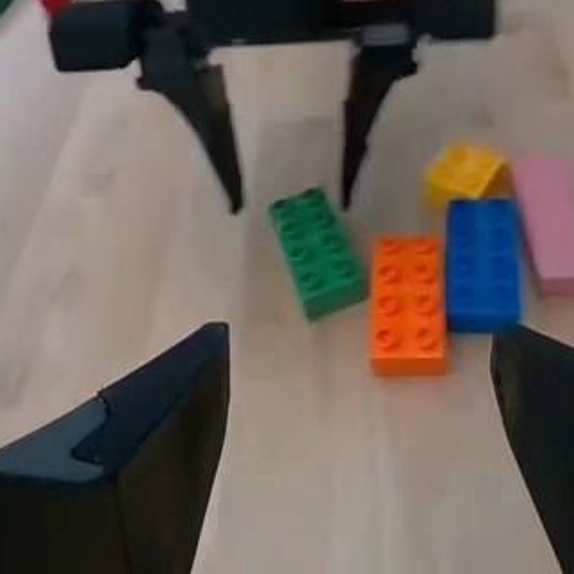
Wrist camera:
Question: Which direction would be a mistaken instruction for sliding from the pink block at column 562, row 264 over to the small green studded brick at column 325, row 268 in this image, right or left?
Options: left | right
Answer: right

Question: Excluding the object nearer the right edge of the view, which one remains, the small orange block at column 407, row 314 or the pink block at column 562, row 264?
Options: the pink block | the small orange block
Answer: the small orange block

